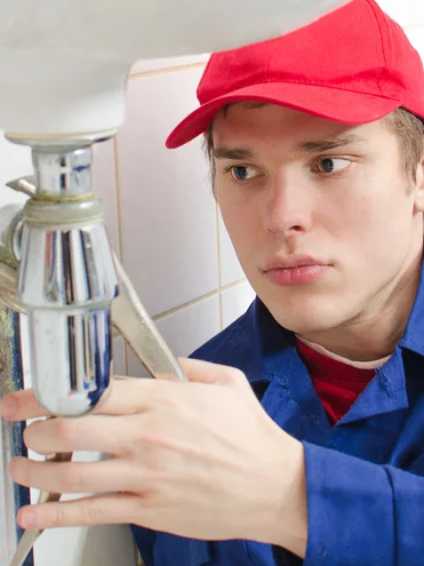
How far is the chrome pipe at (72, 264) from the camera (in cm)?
59.8
